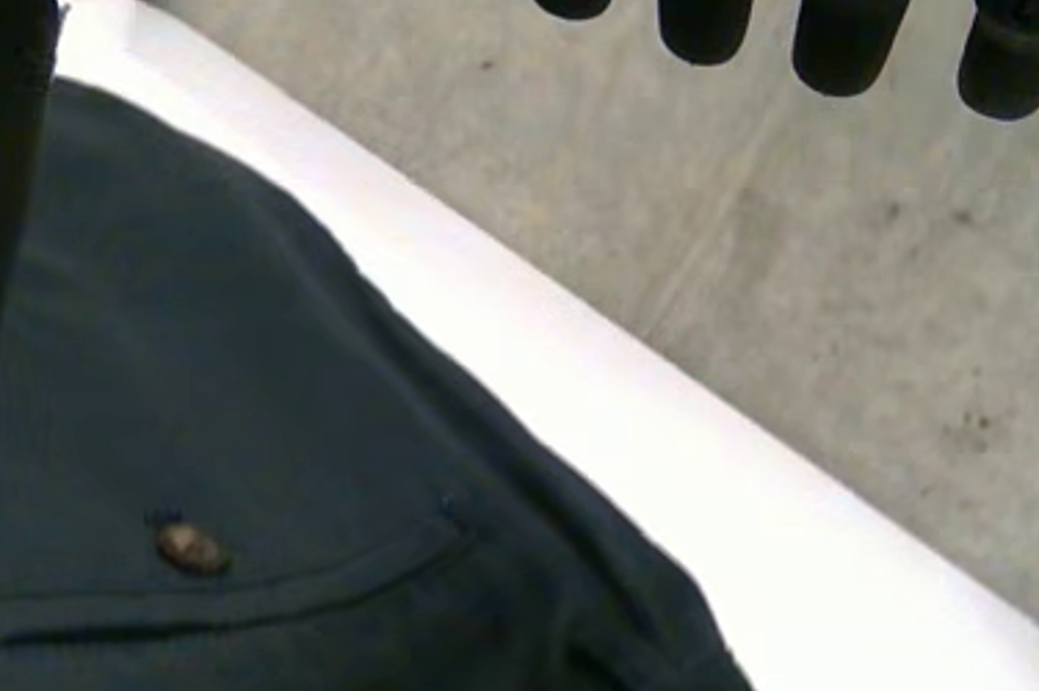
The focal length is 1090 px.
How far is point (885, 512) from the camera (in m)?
0.661
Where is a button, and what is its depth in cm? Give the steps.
Position in the image: (189, 551)
Endpoints: (159, 534), (228, 569)
Size in the image = sqrt((228 - 159)**2 + (569 - 534)**2) = 77 px
Real size ~ 1.6 cm
Distance = focal length * real size / size in the image = 1090 * 1.6 / 77 = 22.6 cm
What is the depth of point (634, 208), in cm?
73.1
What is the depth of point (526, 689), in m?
0.224
